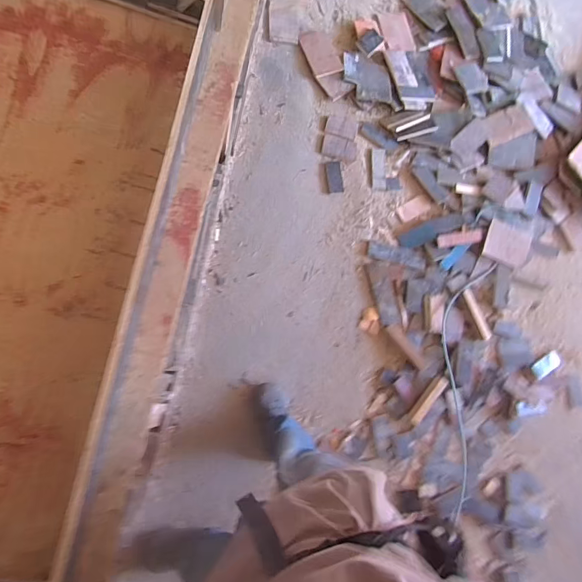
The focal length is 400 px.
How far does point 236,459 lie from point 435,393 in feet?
2.662

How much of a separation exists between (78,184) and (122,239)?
0.504 feet

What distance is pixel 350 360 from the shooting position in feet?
5.268

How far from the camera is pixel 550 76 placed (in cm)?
206.5

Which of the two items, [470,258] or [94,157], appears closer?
[94,157]

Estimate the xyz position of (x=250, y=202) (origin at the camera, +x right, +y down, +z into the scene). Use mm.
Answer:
(-165, -358, 1639)

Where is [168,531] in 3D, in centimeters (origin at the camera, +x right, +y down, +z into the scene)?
(-39.9, 78.4, 127.6)

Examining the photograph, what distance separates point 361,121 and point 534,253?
996mm

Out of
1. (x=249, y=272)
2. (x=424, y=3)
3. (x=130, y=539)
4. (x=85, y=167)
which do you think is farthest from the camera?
(x=424, y=3)

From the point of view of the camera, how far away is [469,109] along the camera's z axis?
1.909m

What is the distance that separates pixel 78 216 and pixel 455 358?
1450mm

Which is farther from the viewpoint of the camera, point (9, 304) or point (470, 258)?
point (470, 258)

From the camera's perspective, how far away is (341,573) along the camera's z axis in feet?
1.101

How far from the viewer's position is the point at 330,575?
337mm

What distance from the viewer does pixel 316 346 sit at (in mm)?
1585

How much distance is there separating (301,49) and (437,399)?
1.603 meters

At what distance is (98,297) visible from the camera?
81.8 cm

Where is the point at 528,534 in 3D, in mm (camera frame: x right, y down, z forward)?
(907, 935, 1577)

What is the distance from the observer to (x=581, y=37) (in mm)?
2224

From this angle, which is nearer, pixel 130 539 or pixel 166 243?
pixel 166 243

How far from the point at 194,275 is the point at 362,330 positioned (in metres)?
0.699

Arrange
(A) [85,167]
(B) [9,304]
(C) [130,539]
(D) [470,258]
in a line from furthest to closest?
(D) [470,258] → (C) [130,539] → (A) [85,167] → (B) [9,304]

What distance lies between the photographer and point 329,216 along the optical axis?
5.592 feet
